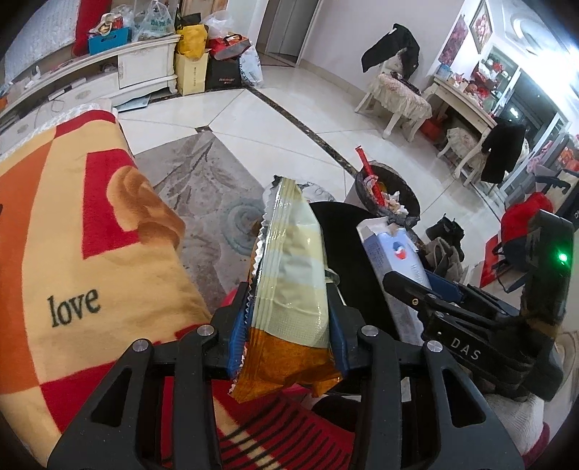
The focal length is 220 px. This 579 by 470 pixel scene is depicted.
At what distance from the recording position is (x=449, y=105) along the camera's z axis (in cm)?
151.1

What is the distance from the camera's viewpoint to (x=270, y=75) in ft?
6.74

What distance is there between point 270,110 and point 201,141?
66.9 cm

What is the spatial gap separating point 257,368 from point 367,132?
6.597 ft

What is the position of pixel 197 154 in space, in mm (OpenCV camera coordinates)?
(-451, -413, 1000)

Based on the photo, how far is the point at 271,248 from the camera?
107 millimetres

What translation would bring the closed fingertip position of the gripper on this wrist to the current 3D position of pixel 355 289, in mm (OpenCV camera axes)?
(88, 31, 138)

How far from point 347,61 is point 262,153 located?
2136mm

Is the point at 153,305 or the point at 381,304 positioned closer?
the point at 153,305

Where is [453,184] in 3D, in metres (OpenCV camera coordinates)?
(1.664, -0.521, 1.726)

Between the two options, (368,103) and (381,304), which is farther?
(368,103)

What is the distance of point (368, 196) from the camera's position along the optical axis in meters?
0.64

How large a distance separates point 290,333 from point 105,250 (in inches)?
6.17

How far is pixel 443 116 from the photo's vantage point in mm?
1889

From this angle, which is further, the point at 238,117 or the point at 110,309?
the point at 238,117

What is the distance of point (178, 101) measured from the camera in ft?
4.28

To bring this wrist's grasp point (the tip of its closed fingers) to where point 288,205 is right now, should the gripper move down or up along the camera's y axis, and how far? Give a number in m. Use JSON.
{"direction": "up", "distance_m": 0.052}

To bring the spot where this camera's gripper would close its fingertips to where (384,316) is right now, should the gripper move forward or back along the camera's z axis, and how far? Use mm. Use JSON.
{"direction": "forward", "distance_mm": 114}

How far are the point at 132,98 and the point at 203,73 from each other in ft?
1.82

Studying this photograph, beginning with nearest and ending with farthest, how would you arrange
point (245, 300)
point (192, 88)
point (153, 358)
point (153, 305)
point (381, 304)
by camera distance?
point (153, 358)
point (245, 300)
point (153, 305)
point (381, 304)
point (192, 88)

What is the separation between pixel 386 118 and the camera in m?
1.95

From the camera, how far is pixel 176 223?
0.649 feet

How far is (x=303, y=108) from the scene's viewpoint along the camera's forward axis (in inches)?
64.20

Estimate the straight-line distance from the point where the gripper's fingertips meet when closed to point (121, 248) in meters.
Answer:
0.13

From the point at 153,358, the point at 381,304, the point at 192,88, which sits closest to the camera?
the point at 153,358

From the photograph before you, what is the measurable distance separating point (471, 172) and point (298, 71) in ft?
8.34

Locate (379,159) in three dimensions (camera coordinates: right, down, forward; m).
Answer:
(0.678, -0.567, 1.461)
